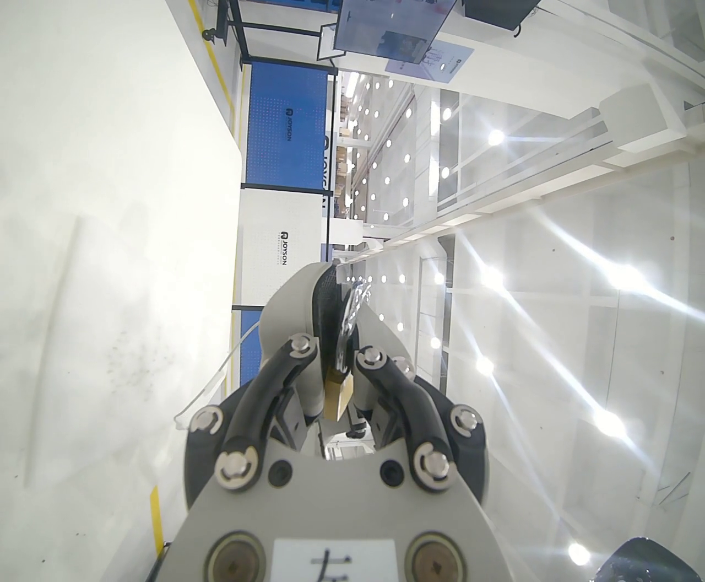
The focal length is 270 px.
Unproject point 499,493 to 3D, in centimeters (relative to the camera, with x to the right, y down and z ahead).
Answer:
(381.9, 490.1, 604.9)

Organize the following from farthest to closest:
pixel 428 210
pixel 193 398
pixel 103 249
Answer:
1. pixel 428 210
2. pixel 193 398
3. pixel 103 249

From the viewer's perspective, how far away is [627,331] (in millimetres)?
4446

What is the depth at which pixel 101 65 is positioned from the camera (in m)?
0.18

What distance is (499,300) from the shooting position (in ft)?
21.29

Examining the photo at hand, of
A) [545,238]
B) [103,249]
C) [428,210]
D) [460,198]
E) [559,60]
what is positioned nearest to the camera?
[103,249]

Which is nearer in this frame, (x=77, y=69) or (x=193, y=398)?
(x=77, y=69)

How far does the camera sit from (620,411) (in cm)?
444.2

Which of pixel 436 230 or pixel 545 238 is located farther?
pixel 436 230

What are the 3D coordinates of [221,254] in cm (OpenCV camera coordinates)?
(-26.5, -8.0, 57.2)

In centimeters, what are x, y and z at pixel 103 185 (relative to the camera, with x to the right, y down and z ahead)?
(-20.3, -9.0, 21.1)

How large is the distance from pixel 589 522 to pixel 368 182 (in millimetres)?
10671

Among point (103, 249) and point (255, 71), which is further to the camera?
point (255, 71)

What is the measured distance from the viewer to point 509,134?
5.65m

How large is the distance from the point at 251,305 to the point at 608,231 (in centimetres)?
643.5

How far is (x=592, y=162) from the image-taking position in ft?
13.71

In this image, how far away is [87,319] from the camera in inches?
8.02

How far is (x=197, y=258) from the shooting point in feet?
1.43

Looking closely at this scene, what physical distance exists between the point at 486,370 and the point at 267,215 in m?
6.37

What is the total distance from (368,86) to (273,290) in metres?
8.89

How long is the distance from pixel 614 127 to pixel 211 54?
15.582 feet

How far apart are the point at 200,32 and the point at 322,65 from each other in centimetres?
171.0

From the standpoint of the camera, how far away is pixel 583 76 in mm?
2745
